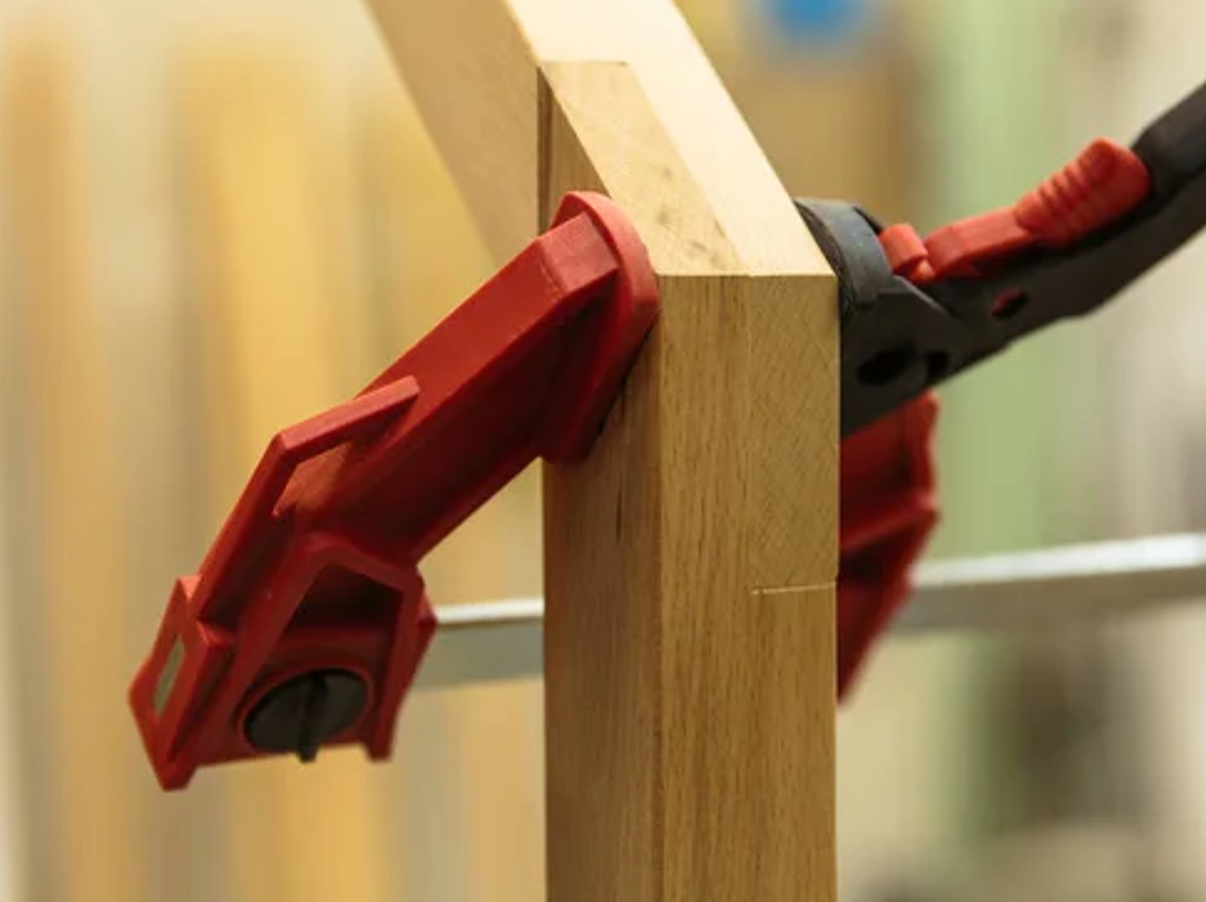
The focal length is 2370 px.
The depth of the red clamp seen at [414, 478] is 41 cm.
